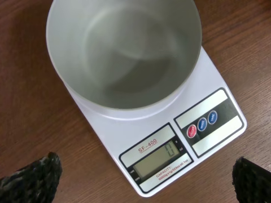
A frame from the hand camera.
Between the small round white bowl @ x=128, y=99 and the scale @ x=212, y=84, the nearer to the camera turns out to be the small round white bowl.
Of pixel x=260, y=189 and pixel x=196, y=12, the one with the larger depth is pixel x=196, y=12.
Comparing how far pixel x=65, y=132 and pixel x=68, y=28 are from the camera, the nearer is pixel x=68, y=28.
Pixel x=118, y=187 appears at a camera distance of 22.3 cm.
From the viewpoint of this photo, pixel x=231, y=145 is 22.1 cm away.
